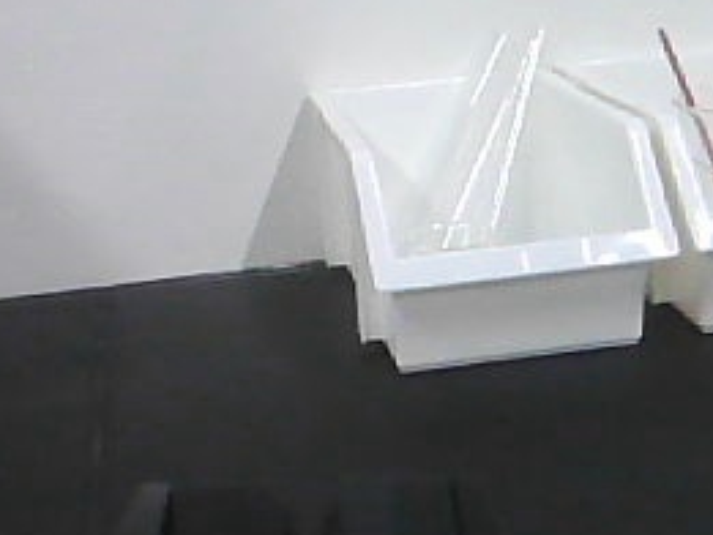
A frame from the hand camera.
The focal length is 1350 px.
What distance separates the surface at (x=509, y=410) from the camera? Approximately 64.7 centimeters.
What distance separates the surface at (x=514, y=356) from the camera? Approximately 70.6 centimeters.
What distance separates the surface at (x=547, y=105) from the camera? Approximately 82.6 centimeters.
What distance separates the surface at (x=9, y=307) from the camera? Approximately 84.5 centimeters.
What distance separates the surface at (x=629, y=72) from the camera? Approximately 88.9 centimeters.
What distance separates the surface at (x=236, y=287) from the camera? Approximately 84.8 centimeters.
